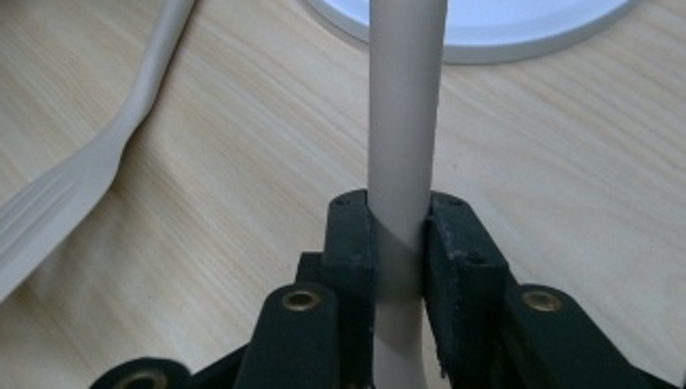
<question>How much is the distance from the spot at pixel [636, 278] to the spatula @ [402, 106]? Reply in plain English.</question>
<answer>My estimate is 14.2 cm.</answer>
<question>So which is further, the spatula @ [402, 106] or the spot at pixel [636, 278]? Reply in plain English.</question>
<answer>Farther: the spot at pixel [636, 278]</answer>
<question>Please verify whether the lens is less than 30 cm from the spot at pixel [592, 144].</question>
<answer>yes</answer>
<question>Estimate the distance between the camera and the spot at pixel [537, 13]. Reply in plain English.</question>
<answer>I'd estimate 20.4 cm.</answer>
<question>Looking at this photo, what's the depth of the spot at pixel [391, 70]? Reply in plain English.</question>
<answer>Looks like 7.9 cm.</answer>
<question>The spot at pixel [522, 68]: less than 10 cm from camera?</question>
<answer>no</answer>
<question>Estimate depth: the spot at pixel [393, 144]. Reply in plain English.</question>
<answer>Close to 8.6 cm.</answer>
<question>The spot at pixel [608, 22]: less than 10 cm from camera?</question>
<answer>no</answer>
